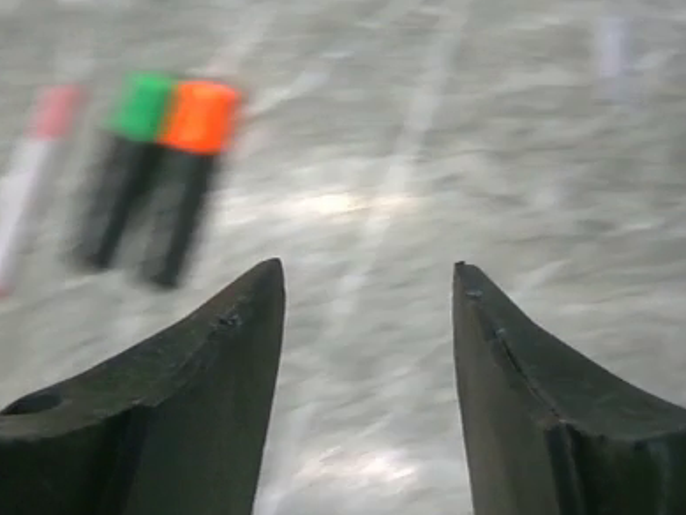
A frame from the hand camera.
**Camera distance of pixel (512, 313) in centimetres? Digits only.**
10.9

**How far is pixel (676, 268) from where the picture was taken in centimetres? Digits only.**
29.2

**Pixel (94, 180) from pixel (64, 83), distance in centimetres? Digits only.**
6.6

